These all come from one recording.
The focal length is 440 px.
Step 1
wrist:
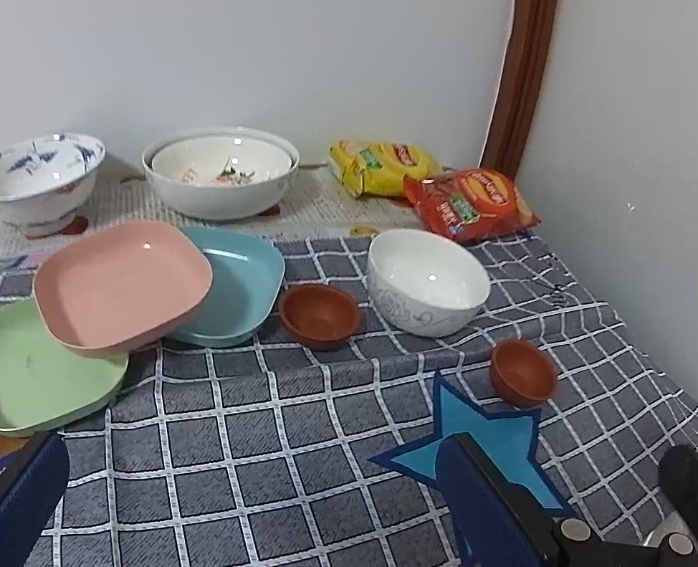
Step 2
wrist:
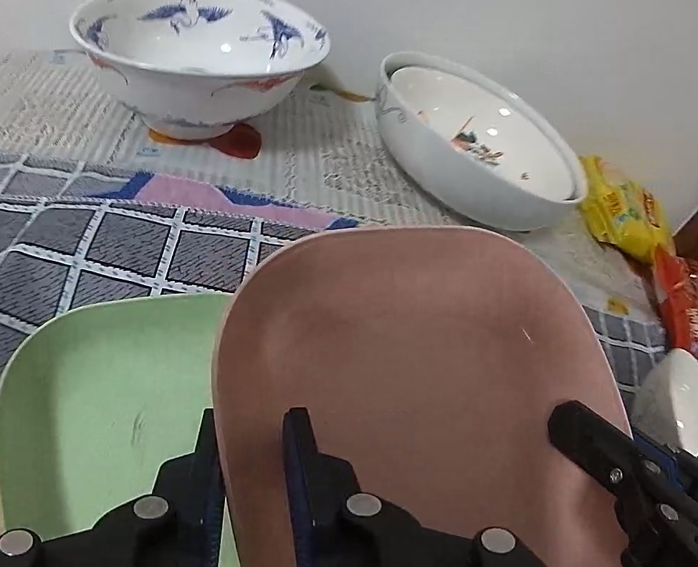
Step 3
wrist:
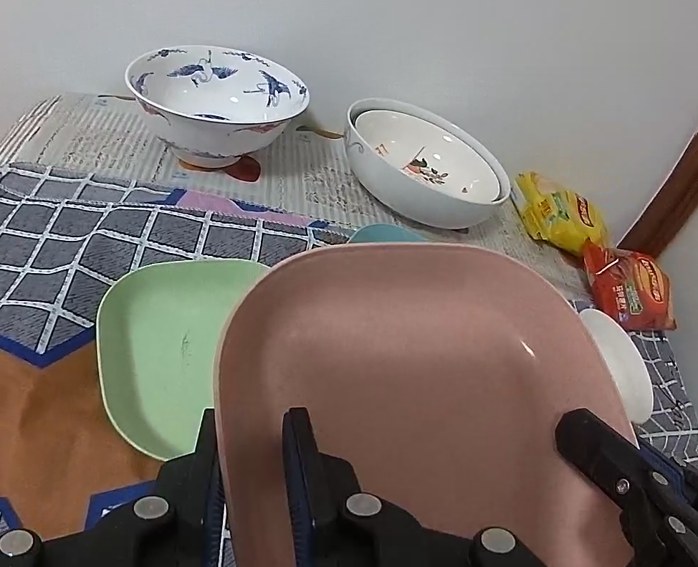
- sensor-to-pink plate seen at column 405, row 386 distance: 0.151 m.
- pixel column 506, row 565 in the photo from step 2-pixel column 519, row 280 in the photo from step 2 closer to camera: Pixel column 506, row 565 in the photo from step 2.
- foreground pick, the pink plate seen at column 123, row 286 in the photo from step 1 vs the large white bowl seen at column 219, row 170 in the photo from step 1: The pink plate.
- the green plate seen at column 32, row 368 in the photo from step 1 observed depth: 0.295 m.
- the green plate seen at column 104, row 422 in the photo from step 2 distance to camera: 0.161 m.
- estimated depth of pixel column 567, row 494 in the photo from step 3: 0.137 m.
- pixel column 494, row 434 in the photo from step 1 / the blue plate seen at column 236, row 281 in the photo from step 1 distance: 0.281 m.
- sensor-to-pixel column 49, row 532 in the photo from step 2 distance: 0.120 m.
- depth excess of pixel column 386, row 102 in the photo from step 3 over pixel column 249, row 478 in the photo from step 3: 0.405 m.
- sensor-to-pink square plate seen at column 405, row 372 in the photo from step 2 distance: 0.153 m.
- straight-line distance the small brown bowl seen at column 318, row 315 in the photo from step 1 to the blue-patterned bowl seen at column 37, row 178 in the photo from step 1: 0.429 m.
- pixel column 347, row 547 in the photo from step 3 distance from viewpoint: 0.070 m.
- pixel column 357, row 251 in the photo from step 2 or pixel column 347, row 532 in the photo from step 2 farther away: Pixel column 357, row 251 in the photo from step 2.
